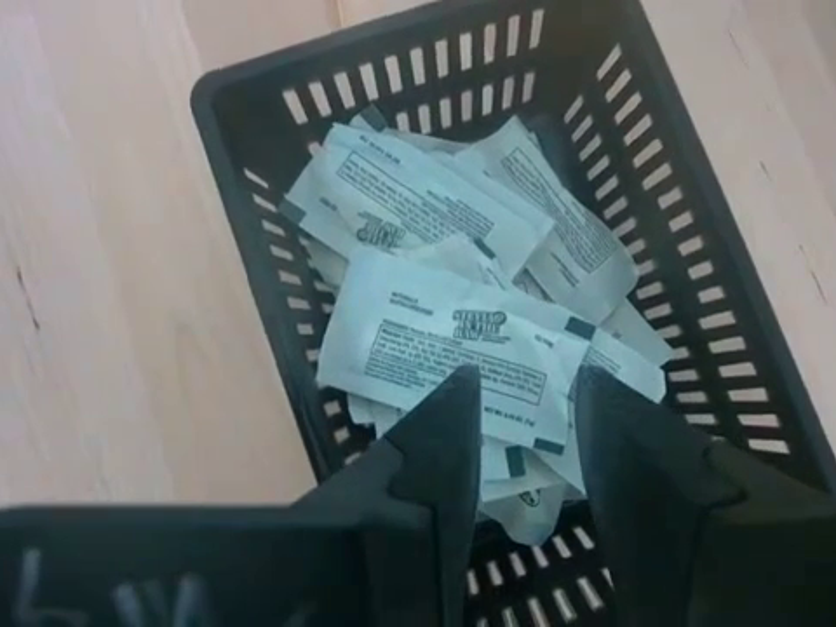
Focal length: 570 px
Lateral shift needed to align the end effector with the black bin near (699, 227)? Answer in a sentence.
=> Measured left/right from the fingertips, the black bin near (699, 227) sits 4.8 cm to the right.
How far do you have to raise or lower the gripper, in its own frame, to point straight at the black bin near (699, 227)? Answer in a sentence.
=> The up/down move of the end effector in its own frame that lines it up with the black bin near (699, 227) is 2.6 cm up.
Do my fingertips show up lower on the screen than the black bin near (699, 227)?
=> Yes.
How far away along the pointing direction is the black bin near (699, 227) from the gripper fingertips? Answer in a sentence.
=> The black bin near (699, 227) lies ahead of the gripper tips, along the gripper axis, by 4.8 cm.
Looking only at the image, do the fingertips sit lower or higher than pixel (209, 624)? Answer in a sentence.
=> The fingertips are higher in the image.
